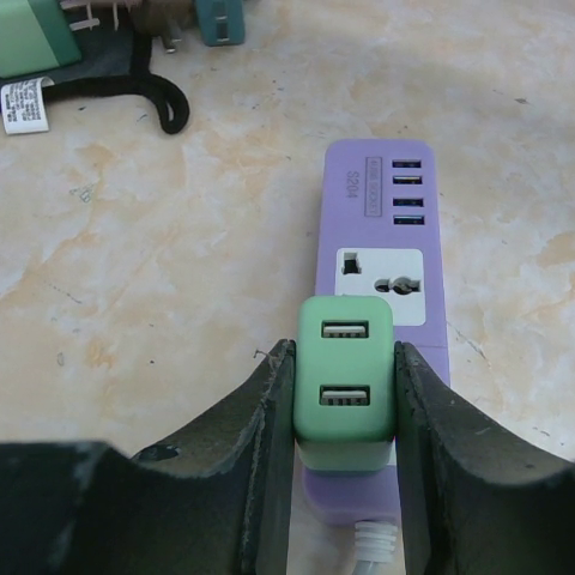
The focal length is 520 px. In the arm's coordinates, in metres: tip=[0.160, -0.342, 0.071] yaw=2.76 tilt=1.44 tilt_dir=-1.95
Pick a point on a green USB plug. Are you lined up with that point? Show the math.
Green USB plug: pixel (343, 418)
Where the gripper would land if it went straight down: (346, 354)
Offset right in the image ≈ -0.001 m
Offset up in the image ≈ -0.024 m
Image right, in the arm's axes = (cos(yaw), sin(yaw)) = (cos(2.76), sin(2.76)) = (-0.928, 0.372)
Image up, in the arm's axes = (-sin(yaw), cos(yaw)) = (-0.372, -0.928)
Move = offset right · image right + offset up · image up = -0.001 · (-0.928, 0.372) + (-0.024) · (-0.372, -0.928) = (0.010, 0.022) m
Target = tip + move = (0.160, -0.342) + (0.010, 0.022) = (0.170, -0.320) m
Distance to move = √(0.010² + 0.022²) = 0.024 m
Lined up (within 0.02 m)? 0.024 ≥ 0.02, so no
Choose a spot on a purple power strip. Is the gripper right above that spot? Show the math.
Purple power strip: pixel (377, 252)
Where the gripper would land if it went straight down: (346, 354)
Offset right in the image ≈ 0.013 m
Offset up in the image ≈ 0.057 m
Image right, in the arm's axes = (cos(yaw), sin(yaw)) = (cos(2.76), sin(2.76)) = (-0.928, 0.372)
Image up, in the arm's axes = (-sin(yaw), cos(yaw)) = (-0.372, -0.928)
Move = offset right · image right + offset up · image up = 0.013 · (-0.928, 0.372) + 0.057 · (-0.372, -0.928) = (-0.033, -0.048) m
Target = tip + move = (0.160, -0.342) + (-0.033, -0.048) = (0.127, -0.390) m
Distance to move = √((-0.033)² + (-0.048)²) = 0.058 m
Lined up (within 0.02 m)? 0.058 ≥ 0.02, so no
